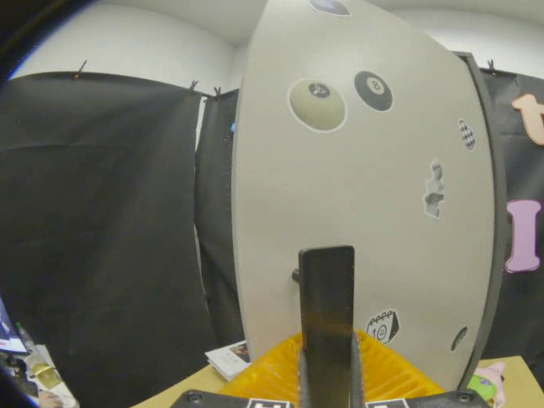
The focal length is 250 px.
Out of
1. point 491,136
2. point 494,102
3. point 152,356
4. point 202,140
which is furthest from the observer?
point 202,140

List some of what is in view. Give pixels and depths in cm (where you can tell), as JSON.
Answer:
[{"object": "small booklet", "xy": [230, 357], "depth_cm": 63.4}, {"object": "black vertical handle", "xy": [327, 293]}]

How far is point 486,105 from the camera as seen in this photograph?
272mm

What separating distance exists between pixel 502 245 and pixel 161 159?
1137 mm

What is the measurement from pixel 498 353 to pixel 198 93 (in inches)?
79.25

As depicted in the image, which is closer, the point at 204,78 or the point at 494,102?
the point at 494,102

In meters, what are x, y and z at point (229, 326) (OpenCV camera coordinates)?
(-0.226, 0.628, 1.023)

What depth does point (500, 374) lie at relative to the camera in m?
0.35

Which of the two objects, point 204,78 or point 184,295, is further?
point 204,78

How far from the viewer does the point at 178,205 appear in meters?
1.03

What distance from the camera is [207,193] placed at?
3.597ft

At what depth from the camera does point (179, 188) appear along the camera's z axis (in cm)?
103.9

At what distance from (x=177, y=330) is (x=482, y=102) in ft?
4.25

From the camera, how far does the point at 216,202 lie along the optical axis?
3.534 ft

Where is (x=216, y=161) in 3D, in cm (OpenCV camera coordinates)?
(-25.9, -22.3, 111.3)

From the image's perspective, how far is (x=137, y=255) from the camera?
2.863 ft

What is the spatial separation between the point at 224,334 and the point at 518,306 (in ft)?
4.40

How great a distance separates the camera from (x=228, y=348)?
696 millimetres
